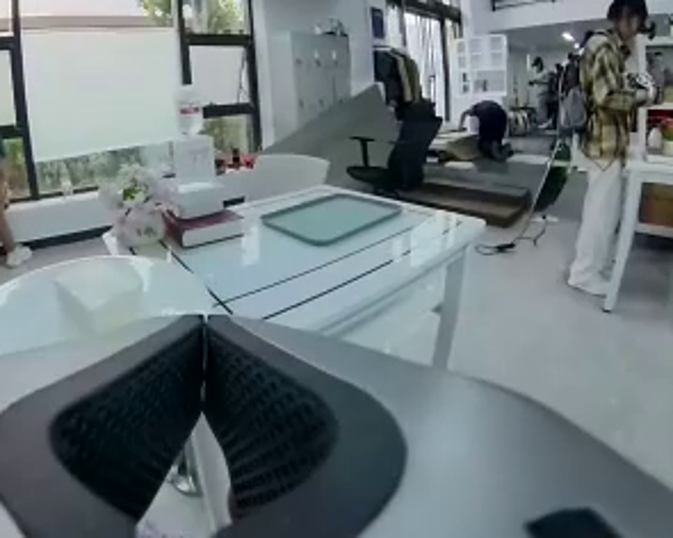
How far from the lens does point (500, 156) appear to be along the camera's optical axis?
14.018 feet

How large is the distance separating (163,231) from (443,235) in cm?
66.9

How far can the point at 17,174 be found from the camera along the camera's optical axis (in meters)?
2.110

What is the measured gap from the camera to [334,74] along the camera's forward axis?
11.587 feet

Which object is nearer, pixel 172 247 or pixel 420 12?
pixel 172 247

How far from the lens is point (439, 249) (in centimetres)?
77.8

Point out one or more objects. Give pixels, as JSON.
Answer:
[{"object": "plate", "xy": [58, 302]}]

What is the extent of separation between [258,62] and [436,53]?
400.4 cm

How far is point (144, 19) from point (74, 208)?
6.835 feet

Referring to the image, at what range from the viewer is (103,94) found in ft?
7.917

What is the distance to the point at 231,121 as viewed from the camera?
3619 mm

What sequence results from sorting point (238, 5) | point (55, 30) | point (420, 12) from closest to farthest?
point (55, 30) → point (238, 5) → point (420, 12)

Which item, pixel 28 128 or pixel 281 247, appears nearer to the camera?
pixel 281 247

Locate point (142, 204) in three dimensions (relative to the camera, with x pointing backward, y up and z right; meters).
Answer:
(-0.640, 0.120, -0.403)

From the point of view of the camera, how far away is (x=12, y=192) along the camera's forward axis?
2.141 meters

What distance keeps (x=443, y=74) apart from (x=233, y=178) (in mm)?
4977

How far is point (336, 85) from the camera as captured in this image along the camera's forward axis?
3.614 meters

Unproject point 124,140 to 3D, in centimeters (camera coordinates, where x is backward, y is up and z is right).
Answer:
(-274.2, 118.7, -204.3)
